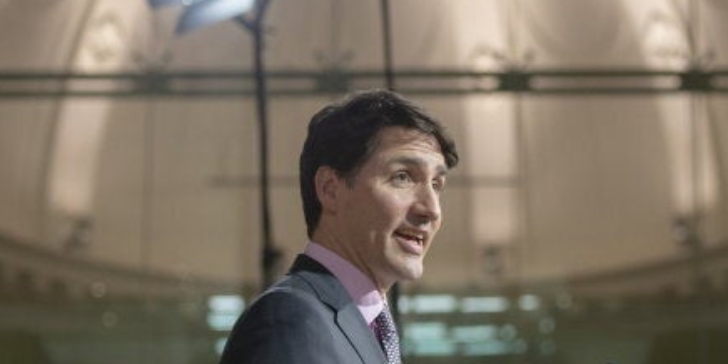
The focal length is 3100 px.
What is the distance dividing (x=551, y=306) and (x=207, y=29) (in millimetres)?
2723

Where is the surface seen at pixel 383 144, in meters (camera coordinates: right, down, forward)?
(0.03, -0.06, 4.75)

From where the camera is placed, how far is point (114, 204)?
18.7 m

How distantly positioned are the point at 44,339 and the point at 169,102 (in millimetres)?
1668

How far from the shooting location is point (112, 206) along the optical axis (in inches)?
735

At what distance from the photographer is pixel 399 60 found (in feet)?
61.9

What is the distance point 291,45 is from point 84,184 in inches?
59.3

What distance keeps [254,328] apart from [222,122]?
14.4 meters

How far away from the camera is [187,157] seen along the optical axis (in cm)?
1867

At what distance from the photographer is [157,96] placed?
18868 mm

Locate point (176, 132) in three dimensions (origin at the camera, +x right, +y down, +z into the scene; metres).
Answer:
(-1.14, -0.30, 18.77)

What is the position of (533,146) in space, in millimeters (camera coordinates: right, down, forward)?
(1019, -216, 18632)

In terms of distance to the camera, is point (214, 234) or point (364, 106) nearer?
point (364, 106)

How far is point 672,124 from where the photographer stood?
18.7 metres

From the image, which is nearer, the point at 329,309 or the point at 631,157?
the point at 329,309

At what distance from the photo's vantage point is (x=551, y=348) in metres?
18.2

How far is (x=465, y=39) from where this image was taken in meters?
18.8

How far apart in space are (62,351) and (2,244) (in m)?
0.78

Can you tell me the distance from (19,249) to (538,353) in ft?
10.4

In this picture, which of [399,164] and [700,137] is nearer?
[399,164]

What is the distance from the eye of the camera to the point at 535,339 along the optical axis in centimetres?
1821
